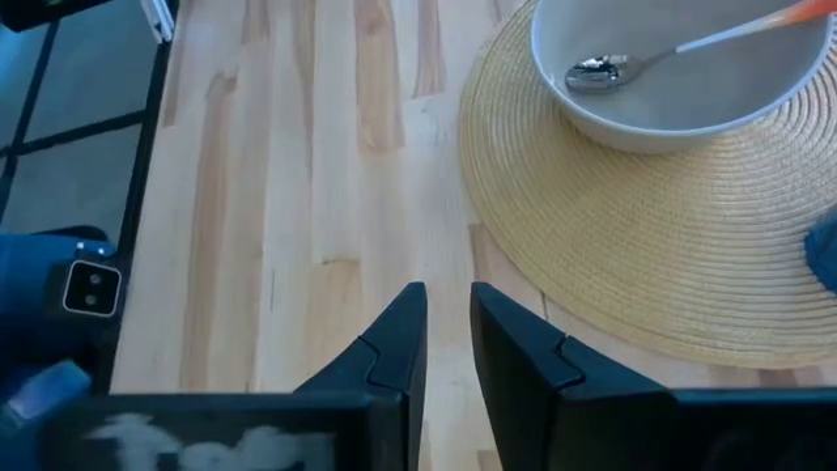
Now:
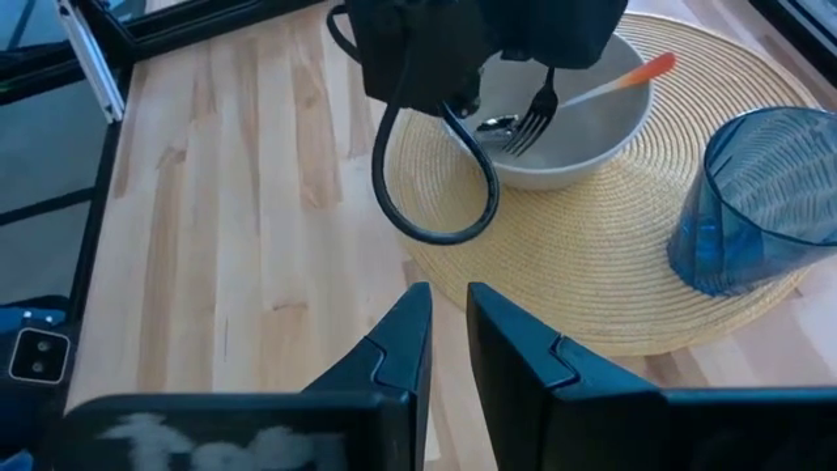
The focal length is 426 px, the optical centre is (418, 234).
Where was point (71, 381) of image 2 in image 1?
[123, 316]
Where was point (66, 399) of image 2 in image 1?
[118, 335]
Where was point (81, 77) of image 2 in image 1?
out of view
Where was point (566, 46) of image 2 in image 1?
moved
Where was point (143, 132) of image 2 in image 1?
[192, 54]
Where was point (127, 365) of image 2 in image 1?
[176, 306]
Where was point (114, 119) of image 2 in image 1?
[163, 39]
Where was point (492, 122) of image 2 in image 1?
[592, 63]
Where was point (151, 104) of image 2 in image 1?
[201, 22]
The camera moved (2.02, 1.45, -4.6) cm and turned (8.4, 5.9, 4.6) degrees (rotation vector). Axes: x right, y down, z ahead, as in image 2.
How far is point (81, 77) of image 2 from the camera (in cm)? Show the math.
Same point in image 1: out of view, so can't triangulate
Estimated depth ≈ 59.7 cm
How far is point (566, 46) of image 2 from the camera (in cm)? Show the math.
Same point in image 1: it moved, so can't triangulate
Estimated depth ≈ 23.7 cm
